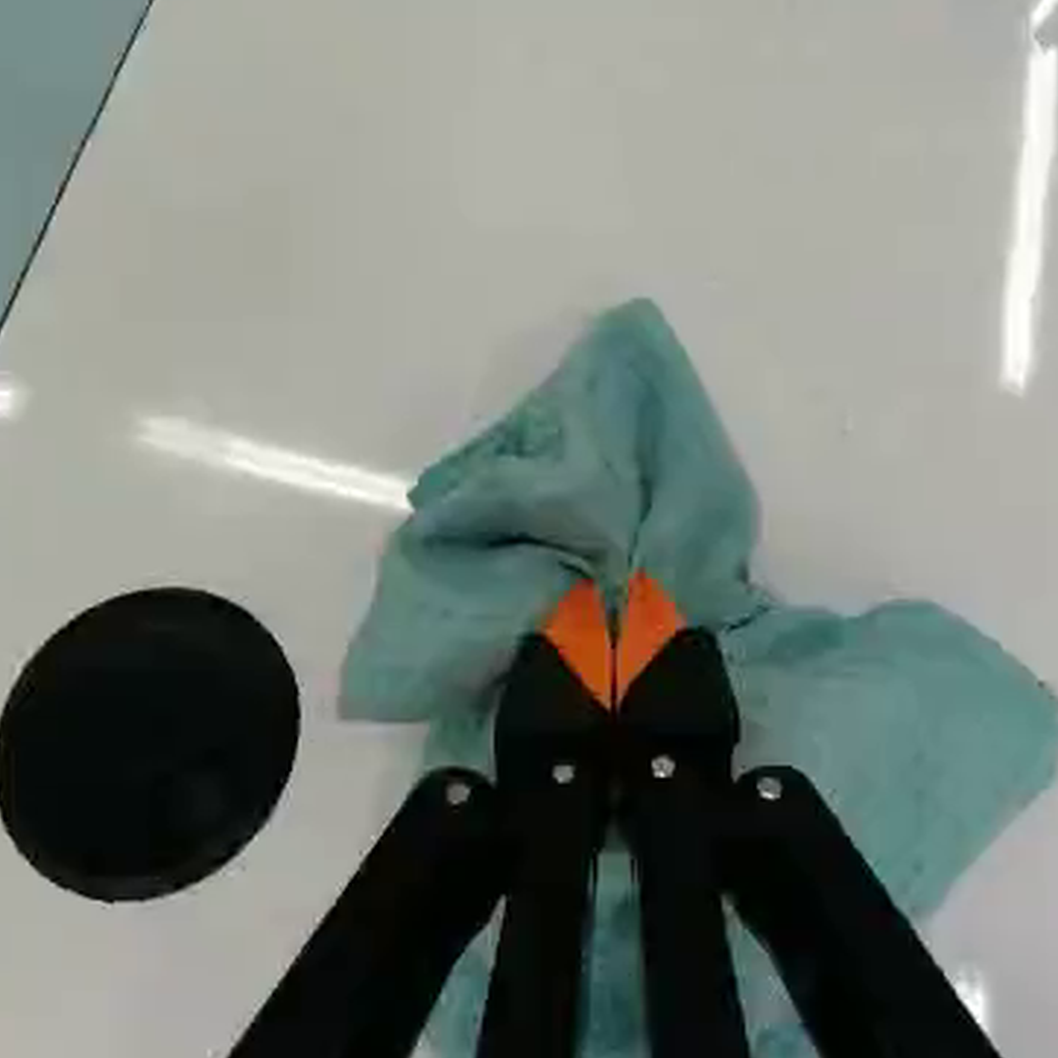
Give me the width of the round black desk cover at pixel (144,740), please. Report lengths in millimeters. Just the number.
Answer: 90
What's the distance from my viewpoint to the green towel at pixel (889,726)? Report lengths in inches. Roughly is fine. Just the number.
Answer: 8
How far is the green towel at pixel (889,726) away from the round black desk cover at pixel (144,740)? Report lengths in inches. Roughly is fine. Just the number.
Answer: 9
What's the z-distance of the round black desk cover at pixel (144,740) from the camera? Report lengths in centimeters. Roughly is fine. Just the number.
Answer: 21
